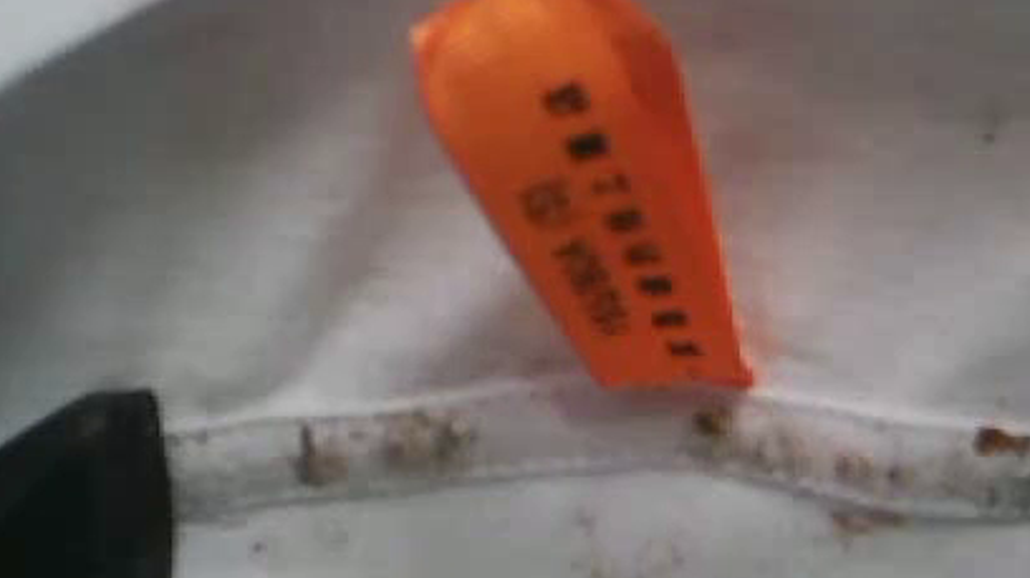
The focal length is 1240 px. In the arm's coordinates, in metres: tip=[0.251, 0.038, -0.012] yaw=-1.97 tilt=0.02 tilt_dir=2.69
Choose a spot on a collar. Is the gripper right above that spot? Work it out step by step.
Collar: at (632, 455)
Where the gripper would land: (643, 489)
Gap right in the picture ≈ -0.002 m
Gap up in the picture ≈ 0.004 m
Picture right, in the arm's axes = (cos(yaw), sin(yaw)) = (cos(-1.97), sin(-1.97)) = (-0.389, -0.921)
Picture up, in the arm's axes = (-sin(yaw), cos(yaw)) = (0.921, -0.389)
Move = gap right × picture right + gap up × picture up = -0.002 × (-0.389, -0.921) + 0.004 × (0.921, -0.389) = (0.004, 0.000) m
Goal = tip + move = (0.251, 0.038) + (0.004, 0.000) = (0.255, 0.038) m
Length of the move = √(0.004² + 0.000²) = 0.004 m
Lined up (within 0.02 m)? 0.004 < 0.02, so yes
